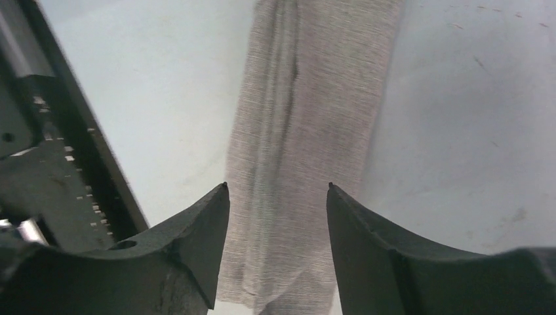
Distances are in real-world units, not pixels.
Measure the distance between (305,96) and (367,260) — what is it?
12.1 centimetres

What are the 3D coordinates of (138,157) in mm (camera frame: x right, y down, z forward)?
(-99, 0, 197)

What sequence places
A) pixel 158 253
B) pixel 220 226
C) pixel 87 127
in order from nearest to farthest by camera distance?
pixel 158 253
pixel 220 226
pixel 87 127

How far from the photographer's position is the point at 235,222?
0.19 metres

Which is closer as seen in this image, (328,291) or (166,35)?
(166,35)

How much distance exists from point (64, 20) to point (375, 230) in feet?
0.72

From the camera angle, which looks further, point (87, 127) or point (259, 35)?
point (87, 127)

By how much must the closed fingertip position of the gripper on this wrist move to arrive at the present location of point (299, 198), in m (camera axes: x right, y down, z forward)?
(0.015, 0.011, 0.042)

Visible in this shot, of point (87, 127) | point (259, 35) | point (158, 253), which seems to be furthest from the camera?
point (87, 127)

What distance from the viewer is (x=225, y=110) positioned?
0.633ft

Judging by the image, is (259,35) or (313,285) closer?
(259,35)

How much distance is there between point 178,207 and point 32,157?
10.4cm

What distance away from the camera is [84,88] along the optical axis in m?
0.19

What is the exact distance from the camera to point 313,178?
193 millimetres

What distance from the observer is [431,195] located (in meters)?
0.21

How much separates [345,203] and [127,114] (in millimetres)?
158

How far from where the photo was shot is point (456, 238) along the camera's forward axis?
21.8cm

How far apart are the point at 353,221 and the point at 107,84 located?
0.18 meters

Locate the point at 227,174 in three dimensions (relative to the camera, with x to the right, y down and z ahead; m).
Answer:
(-0.036, 0.012, 0.192)

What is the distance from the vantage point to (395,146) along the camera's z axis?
0.663 feet

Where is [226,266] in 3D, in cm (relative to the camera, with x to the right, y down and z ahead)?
(-3.8, 7.7, 19.9)

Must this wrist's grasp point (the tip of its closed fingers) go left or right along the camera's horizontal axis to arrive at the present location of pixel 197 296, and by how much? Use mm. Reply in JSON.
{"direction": "left", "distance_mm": 26}

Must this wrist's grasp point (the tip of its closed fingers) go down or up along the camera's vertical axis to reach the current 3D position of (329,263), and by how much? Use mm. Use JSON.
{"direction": "down", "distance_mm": 59}

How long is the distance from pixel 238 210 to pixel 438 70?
0.17 metres

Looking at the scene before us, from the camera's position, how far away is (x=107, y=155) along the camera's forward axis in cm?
19.9

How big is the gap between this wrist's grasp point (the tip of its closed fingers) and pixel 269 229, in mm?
51

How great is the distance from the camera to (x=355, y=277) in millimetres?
95
